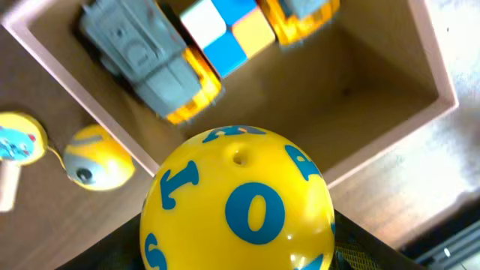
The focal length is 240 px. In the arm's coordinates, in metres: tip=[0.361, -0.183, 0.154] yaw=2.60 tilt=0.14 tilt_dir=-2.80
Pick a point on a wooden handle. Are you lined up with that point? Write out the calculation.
Wooden handle: pixel (13, 169)
Spot straight below the gripper: (225, 114)
Error right in the image: about -0.206 m
Error up in the image: about -0.048 m
Image right, in the arm's axes = (cos(yaw), sin(yaw)) = (cos(2.60), sin(2.60)) = (-0.857, 0.516)
Image up, in the arm's axes = (-sin(yaw), cos(yaw)) = (-0.516, -0.857)
Move = error right * image right + error up * image up = -0.206 * (-0.857, 0.516) + (-0.048) * (-0.516, -0.857) = (0.201, -0.065) m
Goal = tip + move = (0.361, -0.183) + (0.201, -0.065) = (0.562, -0.248) m
Length of the move = sqrt(0.201^2 + (-0.065)^2) = 0.211 m
Lined up (within 0.02 m)? 0.211 >= 0.02, so no
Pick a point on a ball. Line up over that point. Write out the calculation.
Ball: pixel (237, 213)
Spot straight below the gripper: (225, 114)
Error right in the image: about -0.003 m
Error up in the image: about 0.024 m (measured in the arm's xy plane; from this camera angle, the point appears below the landing spot)
Image right, in the arm's axes = (cos(yaw), sin(yaw)) = (cos(2.60), sin(2.60)) = (-0.857, 0.516)
Image up, in the arm's axes = (-sin(yaw), cos(yaw)) = (-0.516, -0.857)
Move = error right * image right + error up * image up = -0.003 * (-0.857, 0.516) + 0.024 * (-0.516, -0.857) = (-0.010, -0.022) m
Goal = tip + move = (0.361, -0.183) + (-0.010, -0.022) = (0.351, -0.205) m
Length of the move = sqrt((-0.010)^2 + (-0.022)^2) = 0.024 m
Lined up before the move (within 0.02 m)? 0.024 >= 0.02, so no
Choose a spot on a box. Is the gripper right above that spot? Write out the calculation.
Box: pixel (343, 91)
Spot straight below the gripper: (225, 114)
Error right in the image: about 0.121 m
Error up in the image: about 0.024 m
Image right, in the arm's axes = (cos(yaw), sin(yaw)) = (cos(2.60), sin(2.60)) = (-0.857, 0.516)
Image up, in the arm's axes = (-sin(yaw), cos(yaw)) = (-0.516, -0.857)
Move = error right * image right + error up * image up = 0.121 * (-0.857, 0.516) + 0.024 * (-0.516, -0.857) = (-0.116, 0.042) m
Goal = tip + move = (0.361, -0.183) + (-0.116, 0.042) = (0.245, -0.141) m
Length of the move = sqrt((-0.116)^2 + 0.042^2) = 0.123 m
Lined up (within 0.02 m)? 0.123 >= 0.02, so no
